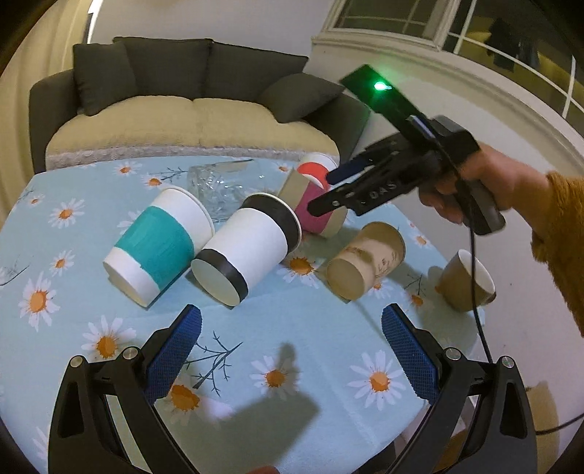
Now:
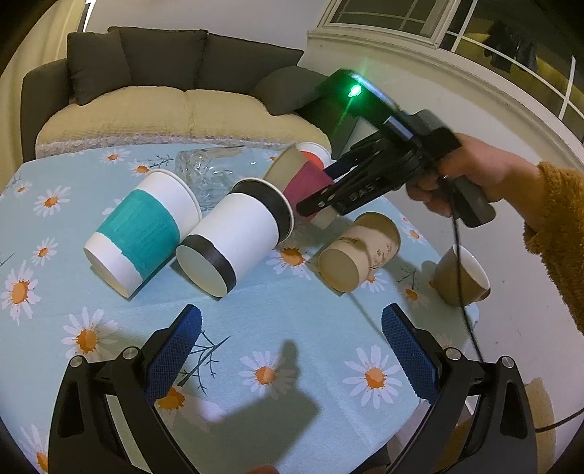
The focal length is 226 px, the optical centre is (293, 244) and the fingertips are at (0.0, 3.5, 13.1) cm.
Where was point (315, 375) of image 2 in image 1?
[320, 378]
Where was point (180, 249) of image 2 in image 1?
[195, 263]
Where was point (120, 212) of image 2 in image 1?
[137, 228]
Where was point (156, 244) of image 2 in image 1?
[172, 257]
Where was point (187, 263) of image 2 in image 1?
[202, 275]
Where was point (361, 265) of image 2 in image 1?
[366, 274]
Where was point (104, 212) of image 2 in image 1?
[119, 225]
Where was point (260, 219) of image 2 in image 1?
[270, 233]
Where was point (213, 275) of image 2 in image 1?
[226, 286]
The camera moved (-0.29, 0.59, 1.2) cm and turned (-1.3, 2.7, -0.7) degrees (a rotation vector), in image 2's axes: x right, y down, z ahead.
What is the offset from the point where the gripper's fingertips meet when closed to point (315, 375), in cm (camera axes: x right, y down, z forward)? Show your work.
Same point in image 1: (320, 378)
Lens distortion: too large to triangulate
Depth ≈ 16.1 cm
Right of the camera ≈ 1.8 cm
Down from the camera ≈ 10.7 cm
From the fingertips = (right, down, depth) − fingertips = (1.8, 10.7, 16.1) − (0.0, 3.5, 13.1) = (1.8, 7.2, 3.0) cm
Would closing now pinch that exact spot? no
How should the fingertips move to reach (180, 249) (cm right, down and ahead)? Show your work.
Same point in image 1: (195, 263)
Lens distortion: small
Corrected for the turn = (195, 263) rotated by (1.3, -2.7, 0.7) degrees = (182, 257)
Shift in y = 257 − 249 = 8 px, too small to triangulate
Depth ≈ 15.4 cm
Right of the camera ≈ -8.4 cm
Down from the camera ≈ 0.4 cm
From the fingertips = (right, down, depth) − fingertips = (-8.4, 0.4, 15.4) − (0.0, 3.5, 13.1) = (-8.4, -3.1, 2.3) cm
Would closing now pinch that exact spot? no
